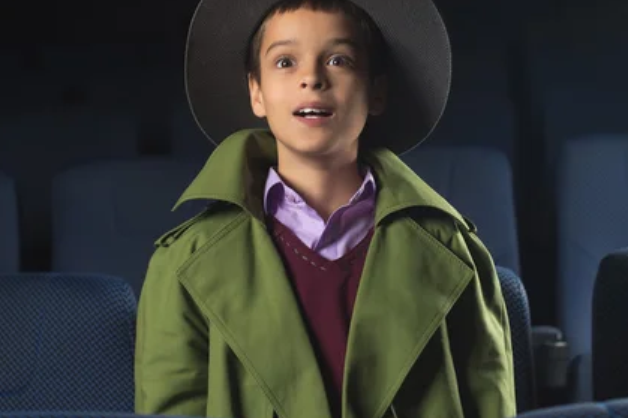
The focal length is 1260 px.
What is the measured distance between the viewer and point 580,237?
8.02 feet

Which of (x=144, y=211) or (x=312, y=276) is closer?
(x=312, y=276)

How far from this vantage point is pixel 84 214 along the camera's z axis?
227 centimetres

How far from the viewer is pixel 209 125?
1.42 meters

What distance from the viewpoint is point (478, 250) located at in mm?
1307

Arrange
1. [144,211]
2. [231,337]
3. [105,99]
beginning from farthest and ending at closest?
[105,99]
[144,211]
[231,337]

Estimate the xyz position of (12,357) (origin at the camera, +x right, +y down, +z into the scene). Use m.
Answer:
(-0.37, 0.18, 1.52)

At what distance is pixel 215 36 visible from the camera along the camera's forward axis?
4.51ft

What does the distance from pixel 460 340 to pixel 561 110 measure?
2.38 m

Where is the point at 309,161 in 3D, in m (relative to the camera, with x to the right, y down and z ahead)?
(0.00, -0.05, 1.26)

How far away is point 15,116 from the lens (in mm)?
3175

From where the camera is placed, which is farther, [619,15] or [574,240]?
[619,15]

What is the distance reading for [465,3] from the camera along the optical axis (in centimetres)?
520

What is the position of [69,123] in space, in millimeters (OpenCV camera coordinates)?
(-611, -214, 3133)

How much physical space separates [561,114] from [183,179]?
157 centimetres

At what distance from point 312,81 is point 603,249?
1.33 m

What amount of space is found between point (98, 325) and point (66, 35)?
152 inches

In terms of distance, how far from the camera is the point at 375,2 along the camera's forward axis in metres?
1.33

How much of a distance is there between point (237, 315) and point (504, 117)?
212cm

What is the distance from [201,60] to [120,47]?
11.9 ft

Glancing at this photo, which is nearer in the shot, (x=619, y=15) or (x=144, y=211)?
(x=144, y=211)

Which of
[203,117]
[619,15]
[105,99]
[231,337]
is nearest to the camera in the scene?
[231,337]

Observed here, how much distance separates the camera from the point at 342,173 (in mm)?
1277
